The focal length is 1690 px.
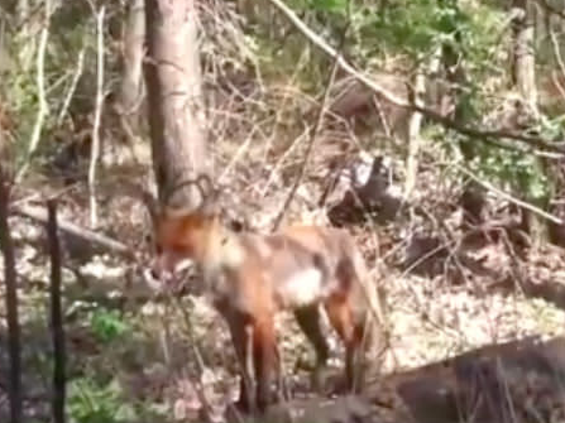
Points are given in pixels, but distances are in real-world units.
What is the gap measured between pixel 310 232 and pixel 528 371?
1888mm

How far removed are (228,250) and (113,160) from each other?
11.8 feet

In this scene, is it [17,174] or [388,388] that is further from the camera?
[17,174]

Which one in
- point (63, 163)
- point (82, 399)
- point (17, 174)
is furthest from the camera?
point (63, 163)

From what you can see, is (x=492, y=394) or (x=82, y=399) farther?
(x=82, y=399)

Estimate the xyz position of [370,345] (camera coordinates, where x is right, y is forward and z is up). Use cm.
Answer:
(37, 704, -56)

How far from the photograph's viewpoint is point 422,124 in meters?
9.40

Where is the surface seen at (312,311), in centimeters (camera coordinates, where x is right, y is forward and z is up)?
(13, 748, -44)

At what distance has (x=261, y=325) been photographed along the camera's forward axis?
667 cm

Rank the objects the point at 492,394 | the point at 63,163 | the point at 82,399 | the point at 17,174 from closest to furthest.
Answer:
the point at 492,394 → the point at 82,399 → the point at 17,174 → the point at 63,163

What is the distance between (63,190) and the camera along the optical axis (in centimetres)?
887

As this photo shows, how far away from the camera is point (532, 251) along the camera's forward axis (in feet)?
32.5

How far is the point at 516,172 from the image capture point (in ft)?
29.4

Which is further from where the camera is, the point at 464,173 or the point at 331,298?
the point at 464,173

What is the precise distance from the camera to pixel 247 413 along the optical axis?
4.76 meters

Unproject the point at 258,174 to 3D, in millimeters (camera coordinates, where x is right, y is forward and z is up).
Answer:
(-130, 9181, 199)

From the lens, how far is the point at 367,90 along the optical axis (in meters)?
9.07

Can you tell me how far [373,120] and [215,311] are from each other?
3.22 meters

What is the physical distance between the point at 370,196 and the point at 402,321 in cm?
177

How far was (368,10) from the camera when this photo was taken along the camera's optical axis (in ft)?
29.3

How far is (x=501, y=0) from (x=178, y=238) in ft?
12.5

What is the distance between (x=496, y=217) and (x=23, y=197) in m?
2.92

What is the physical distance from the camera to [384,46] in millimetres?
9264
